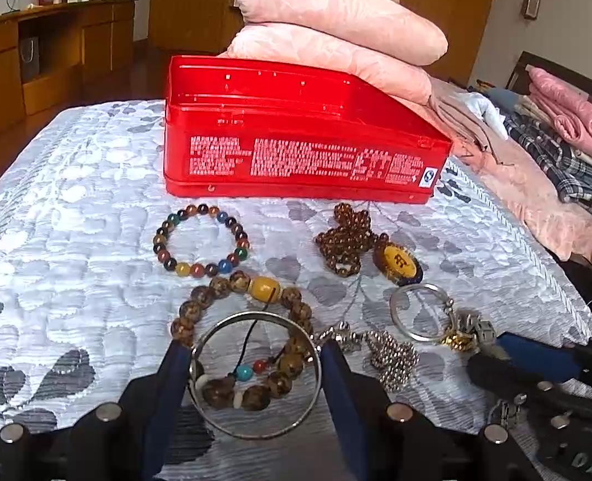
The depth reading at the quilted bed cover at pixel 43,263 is 0.161 m.
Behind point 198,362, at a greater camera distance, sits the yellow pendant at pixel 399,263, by 0.088 m.
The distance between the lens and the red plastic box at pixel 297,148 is 0.241 m.
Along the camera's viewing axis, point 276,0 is 0.795 m out.
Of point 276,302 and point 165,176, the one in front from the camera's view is point 276,302.
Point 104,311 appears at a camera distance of 0.150 m.
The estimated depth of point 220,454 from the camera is 0.114 m.
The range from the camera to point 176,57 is 0.354 m.
